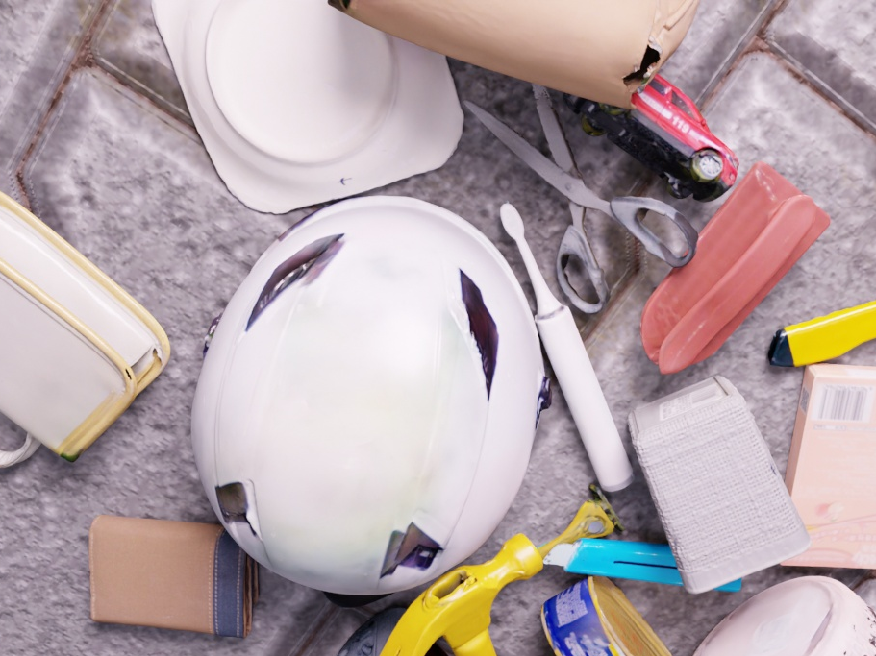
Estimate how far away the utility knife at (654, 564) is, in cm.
65.9
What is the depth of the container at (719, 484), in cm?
60.8
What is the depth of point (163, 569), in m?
0.636
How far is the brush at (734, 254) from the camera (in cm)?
57.3
